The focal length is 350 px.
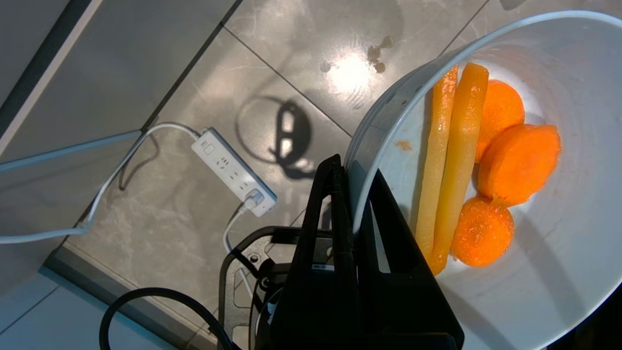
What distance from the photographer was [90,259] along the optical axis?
0.806m

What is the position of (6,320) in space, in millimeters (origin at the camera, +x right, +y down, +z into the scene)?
(-523, 250, 590)

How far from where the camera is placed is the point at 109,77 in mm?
408

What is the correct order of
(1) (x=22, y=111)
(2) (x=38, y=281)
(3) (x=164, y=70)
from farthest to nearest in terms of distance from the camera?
(2) (x=38, y=281) → (3) (x=164, y=70) → (1) (x=22, y=111)

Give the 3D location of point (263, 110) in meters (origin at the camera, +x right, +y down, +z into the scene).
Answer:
(-0.099, -0.136, 0.733)

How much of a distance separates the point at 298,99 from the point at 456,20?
14.14 inches

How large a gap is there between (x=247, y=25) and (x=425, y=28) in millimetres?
360

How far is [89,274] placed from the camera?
816 mm

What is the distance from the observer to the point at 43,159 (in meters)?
0.395

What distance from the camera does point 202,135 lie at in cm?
71.3

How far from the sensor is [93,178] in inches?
23.33

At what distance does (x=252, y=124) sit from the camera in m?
0.739

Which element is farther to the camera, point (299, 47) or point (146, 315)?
point (146, 315)

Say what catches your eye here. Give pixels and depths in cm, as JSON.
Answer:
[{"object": "power strip", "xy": [233, 171], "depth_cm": 73.0}]

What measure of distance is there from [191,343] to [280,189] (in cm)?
47.3

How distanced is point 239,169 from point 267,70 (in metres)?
0.213

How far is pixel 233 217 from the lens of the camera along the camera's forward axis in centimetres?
78.4

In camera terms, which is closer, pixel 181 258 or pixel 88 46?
pixel 88 46
